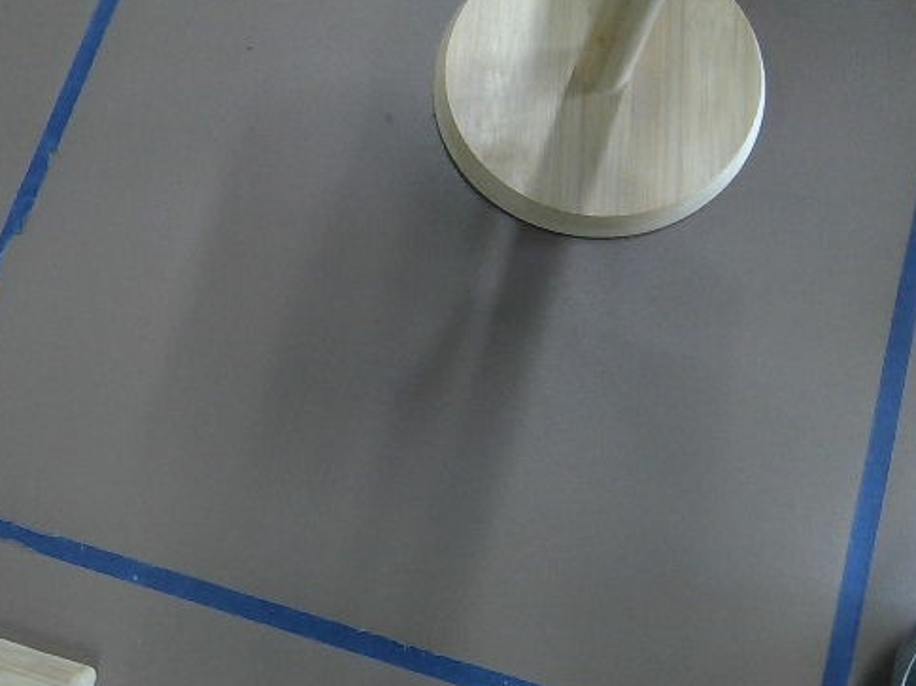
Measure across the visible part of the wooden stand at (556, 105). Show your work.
True size ~ 14.8 cm
Edges: (435, 105), (763, 105)
Size in pixels = 763 - 435 = 328 px
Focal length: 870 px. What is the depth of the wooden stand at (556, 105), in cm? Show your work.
Depth = focal length * true size / size in pixels = 870 * 14.8 / 328 = 39.3 cm
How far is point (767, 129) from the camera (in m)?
0.404
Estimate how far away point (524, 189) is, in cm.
39.2
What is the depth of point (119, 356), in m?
0.397
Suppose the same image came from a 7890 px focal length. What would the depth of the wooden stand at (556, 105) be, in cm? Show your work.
Depth = focal length * true size / size in pixels = 7890 * 14.8 / 328 = 356.0 cm
